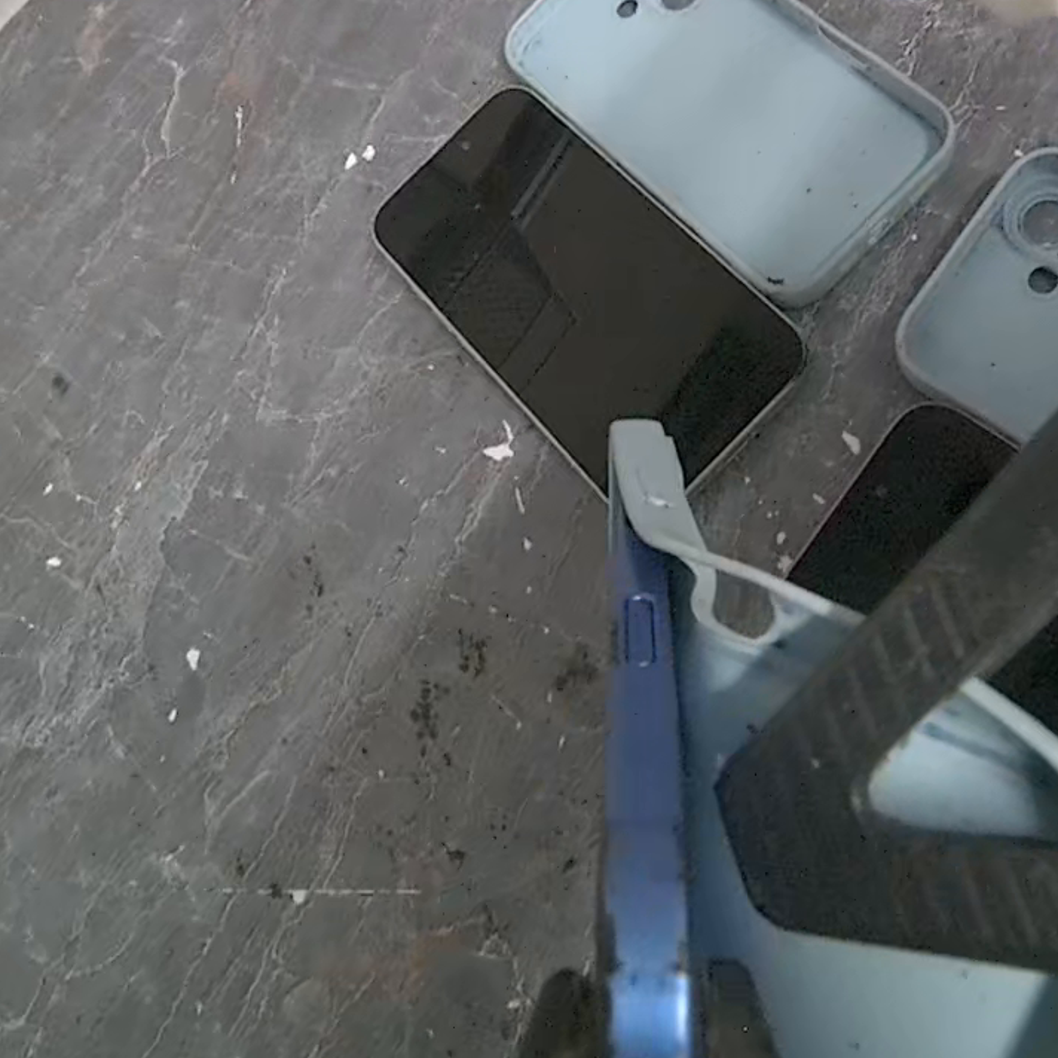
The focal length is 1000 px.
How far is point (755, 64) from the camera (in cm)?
32.3
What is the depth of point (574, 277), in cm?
30.6
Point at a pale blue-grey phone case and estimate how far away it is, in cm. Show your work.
Location: (766, 128)
Endpoints: (646, 189), (805, 8)
Apparent size = sqrt((805 - 646)^2 + (189 - 8)^2) = 241 px
Physical size: about 7.7 cm
Distance from the camera = focal length * physical size / apparent size = 1000 * 7.7 / 241 = 32.0 cm
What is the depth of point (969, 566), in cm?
9.0
